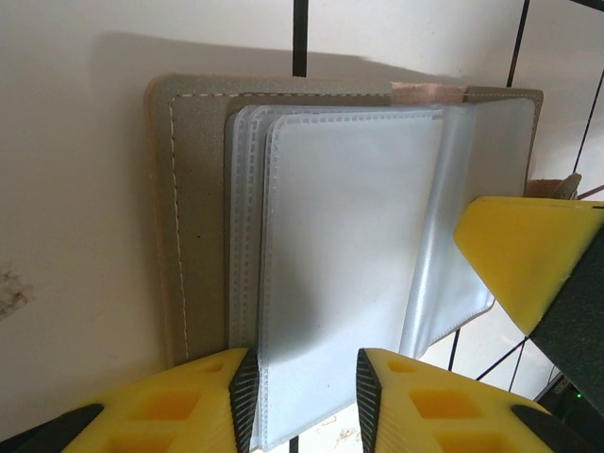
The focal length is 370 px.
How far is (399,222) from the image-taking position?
0.102m

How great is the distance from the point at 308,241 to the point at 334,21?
0.167 feet

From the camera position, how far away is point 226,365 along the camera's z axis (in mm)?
79

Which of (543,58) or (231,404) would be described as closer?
(231,404)

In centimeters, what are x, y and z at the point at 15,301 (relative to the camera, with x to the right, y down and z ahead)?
(-4.9, 1.3, 6.4)

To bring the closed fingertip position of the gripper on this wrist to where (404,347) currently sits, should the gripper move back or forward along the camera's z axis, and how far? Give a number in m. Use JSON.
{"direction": "forward", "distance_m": 0.040}

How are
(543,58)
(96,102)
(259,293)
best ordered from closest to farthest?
(96,102) < (259,293) < (543,58)

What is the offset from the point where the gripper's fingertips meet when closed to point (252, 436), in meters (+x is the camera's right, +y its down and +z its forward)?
(-0.014, 0.023, 0.008)

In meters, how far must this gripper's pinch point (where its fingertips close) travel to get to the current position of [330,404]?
0.029

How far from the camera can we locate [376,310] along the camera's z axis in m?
0.110

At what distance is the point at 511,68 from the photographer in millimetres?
138

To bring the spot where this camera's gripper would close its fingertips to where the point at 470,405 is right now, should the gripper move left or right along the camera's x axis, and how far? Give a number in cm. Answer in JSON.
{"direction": "right", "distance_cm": 2.9}

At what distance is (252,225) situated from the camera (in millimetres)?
77

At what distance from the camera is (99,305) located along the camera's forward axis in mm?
73

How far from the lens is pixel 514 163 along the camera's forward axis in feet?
0.467

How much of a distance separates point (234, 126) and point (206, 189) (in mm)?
13

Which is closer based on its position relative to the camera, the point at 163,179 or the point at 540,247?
the point at 163,179

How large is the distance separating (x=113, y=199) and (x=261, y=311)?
3.9 cm

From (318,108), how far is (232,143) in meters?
0.021

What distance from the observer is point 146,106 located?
0.065 m

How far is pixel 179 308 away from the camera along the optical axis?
0.078m

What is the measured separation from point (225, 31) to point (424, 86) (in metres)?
0.064

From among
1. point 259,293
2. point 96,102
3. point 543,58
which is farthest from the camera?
point 543,58

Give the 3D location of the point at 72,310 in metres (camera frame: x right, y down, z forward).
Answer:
(-0.043, 0.015, 0.070)

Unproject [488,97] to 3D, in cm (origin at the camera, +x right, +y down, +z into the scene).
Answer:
(6.4, -4.5, 12.7)

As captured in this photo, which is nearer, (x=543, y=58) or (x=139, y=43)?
(x=139, y=43)
